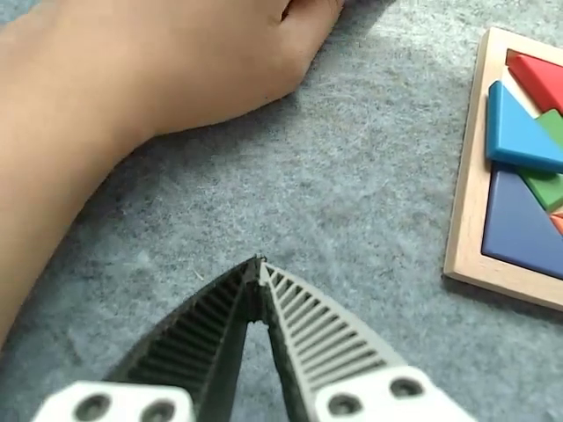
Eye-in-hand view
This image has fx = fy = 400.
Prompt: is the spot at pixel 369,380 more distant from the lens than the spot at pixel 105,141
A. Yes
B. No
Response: B. No

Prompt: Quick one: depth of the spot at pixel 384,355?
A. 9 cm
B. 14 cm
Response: A. 9 cm

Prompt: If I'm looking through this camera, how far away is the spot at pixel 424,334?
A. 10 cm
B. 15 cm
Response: B. 15 cm

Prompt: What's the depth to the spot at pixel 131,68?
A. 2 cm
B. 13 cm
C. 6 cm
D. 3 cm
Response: B. 13 cm

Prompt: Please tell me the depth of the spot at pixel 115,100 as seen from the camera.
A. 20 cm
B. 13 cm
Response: B. 13 cm

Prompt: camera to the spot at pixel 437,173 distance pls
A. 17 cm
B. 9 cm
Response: A. 17 cm

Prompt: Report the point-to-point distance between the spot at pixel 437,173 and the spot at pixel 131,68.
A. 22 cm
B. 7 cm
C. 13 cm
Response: C. 13 cm

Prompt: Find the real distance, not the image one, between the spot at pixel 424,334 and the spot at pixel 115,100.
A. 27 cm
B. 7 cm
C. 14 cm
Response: C. 14 cm

